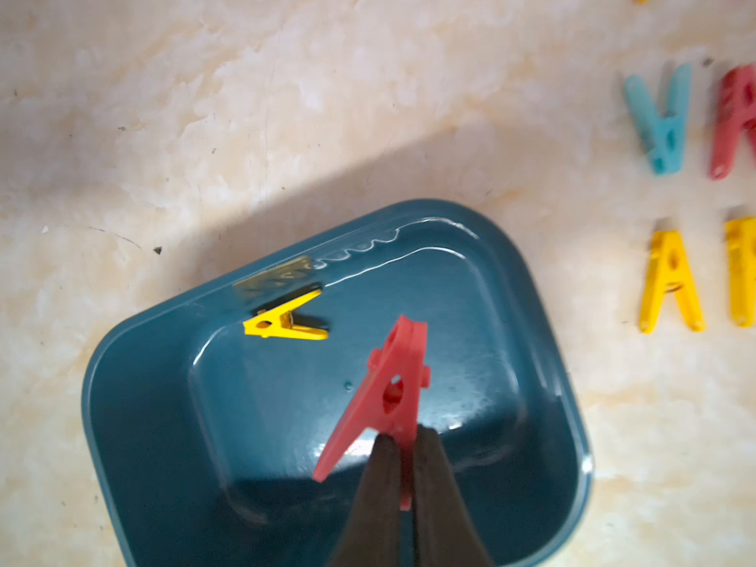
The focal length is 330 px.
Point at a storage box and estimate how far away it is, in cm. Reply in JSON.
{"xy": [135, 438], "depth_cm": 19.2}
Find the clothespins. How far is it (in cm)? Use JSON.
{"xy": [746, 119], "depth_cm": 17.7}
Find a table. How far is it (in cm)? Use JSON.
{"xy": [185, 110], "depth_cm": 23.8}
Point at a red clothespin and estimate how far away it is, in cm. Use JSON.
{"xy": [387, 382], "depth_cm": 8.9}
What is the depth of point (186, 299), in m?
0.17
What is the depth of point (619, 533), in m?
0.20
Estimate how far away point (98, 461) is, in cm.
17.5
